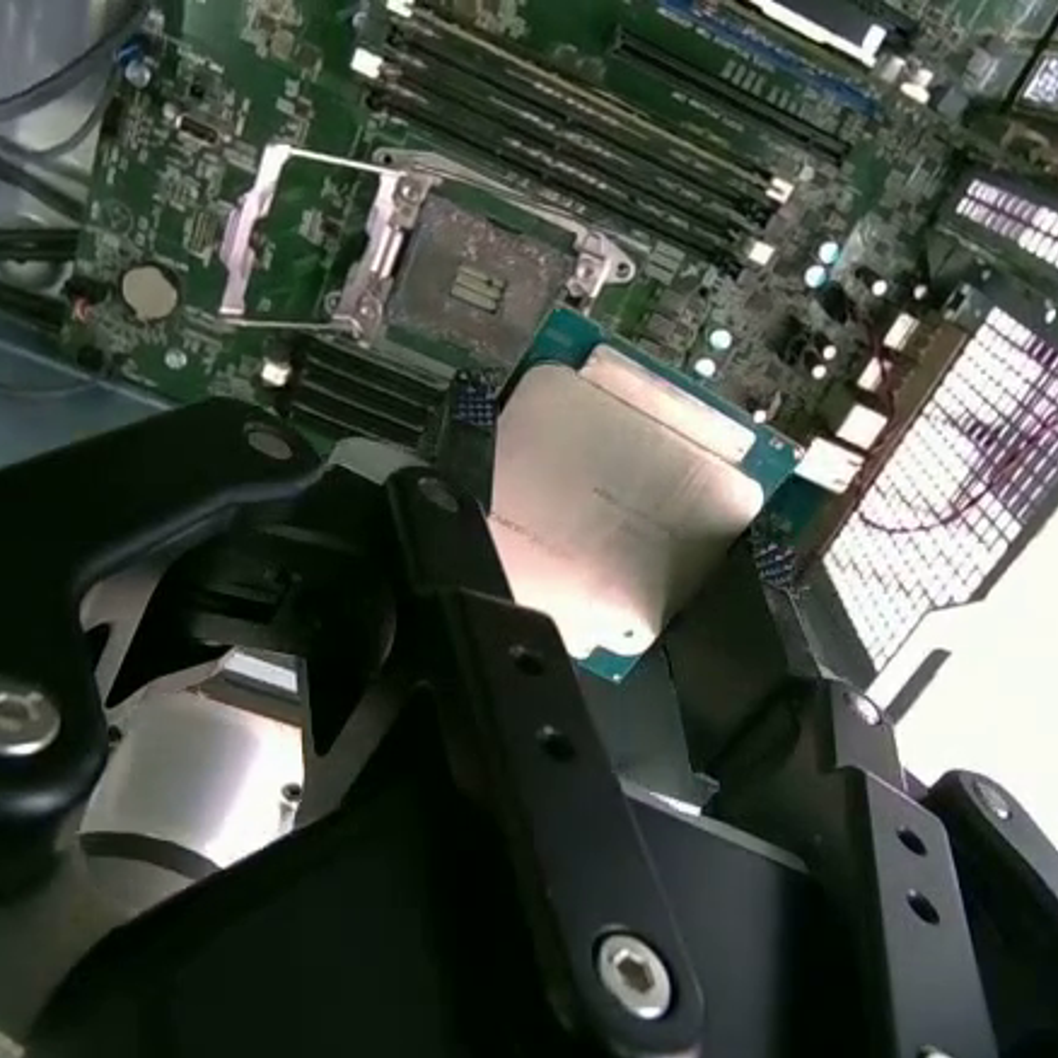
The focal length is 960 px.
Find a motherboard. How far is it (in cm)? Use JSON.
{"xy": [353, 199], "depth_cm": 34.7}
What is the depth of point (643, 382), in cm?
13.8
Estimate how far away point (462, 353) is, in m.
0.375
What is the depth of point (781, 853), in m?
0.093
